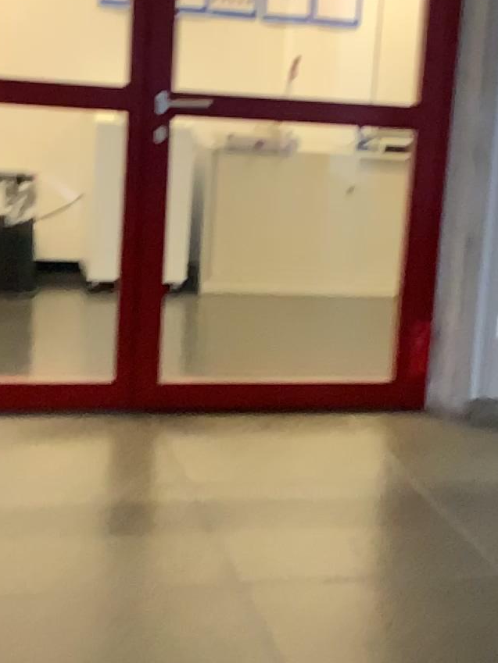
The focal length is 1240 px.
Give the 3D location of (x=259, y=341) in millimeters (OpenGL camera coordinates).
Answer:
(39, -39, -4709)

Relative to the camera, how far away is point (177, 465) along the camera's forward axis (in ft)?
12.1

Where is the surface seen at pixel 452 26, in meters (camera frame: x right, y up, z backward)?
(0.69, 1.04, -4.16)

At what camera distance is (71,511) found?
331cm

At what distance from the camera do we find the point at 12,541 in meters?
3.09

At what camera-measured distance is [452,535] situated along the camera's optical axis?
3.28m

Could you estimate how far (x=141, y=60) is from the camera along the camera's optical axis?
158 inches

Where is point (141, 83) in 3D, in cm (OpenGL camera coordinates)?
(-35, 80, -403)

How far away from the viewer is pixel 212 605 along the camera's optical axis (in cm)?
280

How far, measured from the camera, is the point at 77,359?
436 centimetres

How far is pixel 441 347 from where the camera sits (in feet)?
14.4

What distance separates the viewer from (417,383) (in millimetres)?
4425
